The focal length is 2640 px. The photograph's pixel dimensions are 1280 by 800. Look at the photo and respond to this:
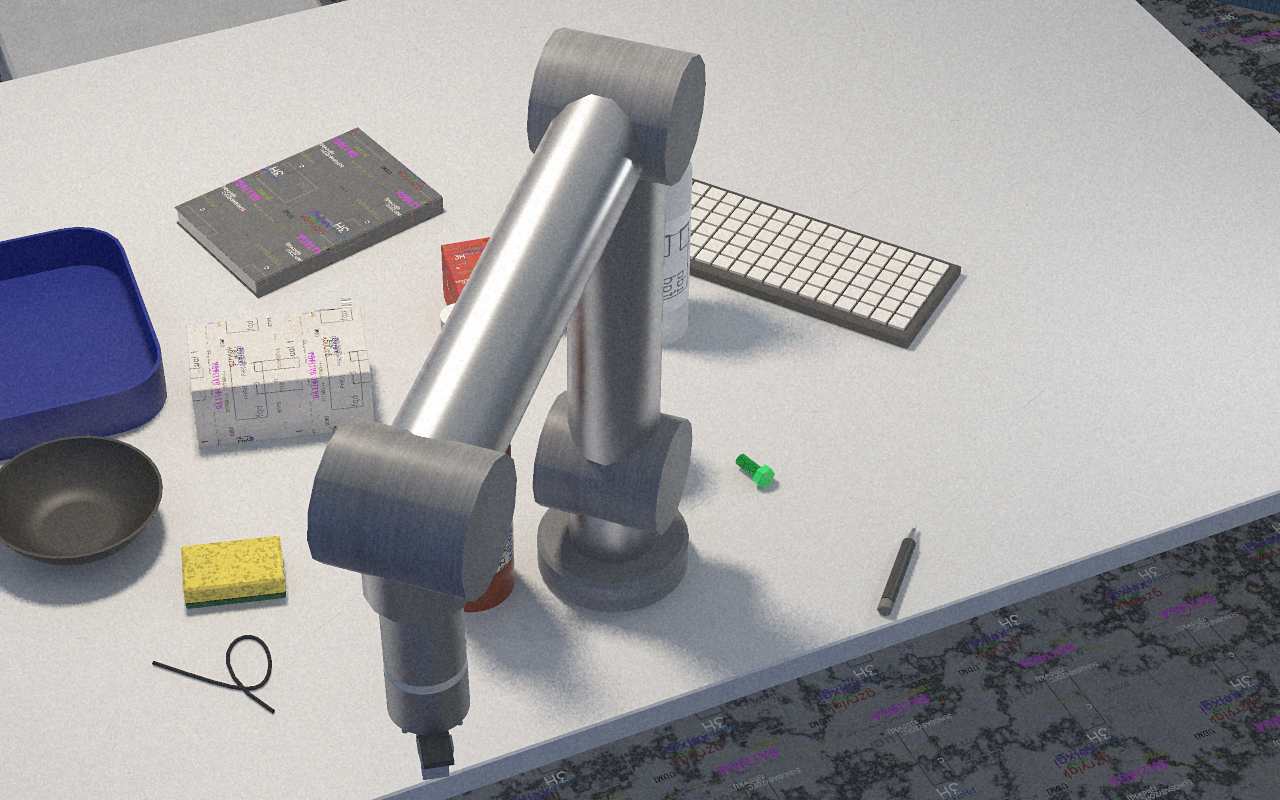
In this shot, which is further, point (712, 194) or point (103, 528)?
point (712, 194)

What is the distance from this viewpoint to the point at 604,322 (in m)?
2.088

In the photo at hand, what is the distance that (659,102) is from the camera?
194.0cm

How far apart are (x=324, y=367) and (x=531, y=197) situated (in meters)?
0.564

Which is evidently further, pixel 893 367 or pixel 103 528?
pixel 893 367

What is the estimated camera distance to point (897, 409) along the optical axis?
2.467 m

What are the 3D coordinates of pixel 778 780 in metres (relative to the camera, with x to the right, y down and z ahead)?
(0.170, 0.468, 3.241)

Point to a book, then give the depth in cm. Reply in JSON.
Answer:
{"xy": [308, 211], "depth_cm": 265.1}

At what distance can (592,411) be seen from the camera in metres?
2.154

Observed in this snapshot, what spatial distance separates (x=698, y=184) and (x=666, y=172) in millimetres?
735

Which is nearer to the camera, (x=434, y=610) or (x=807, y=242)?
(x=434, y=610)

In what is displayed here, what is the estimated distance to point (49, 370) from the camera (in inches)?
98.12

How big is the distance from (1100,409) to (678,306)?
1.342ft

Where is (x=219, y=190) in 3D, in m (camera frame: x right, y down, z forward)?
(-0.427, -0.213, 2.676)

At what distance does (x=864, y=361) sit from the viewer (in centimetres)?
251.8

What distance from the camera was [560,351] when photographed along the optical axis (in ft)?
8.284

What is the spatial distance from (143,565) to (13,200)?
0.562 metres

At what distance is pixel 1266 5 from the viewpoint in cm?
452.0
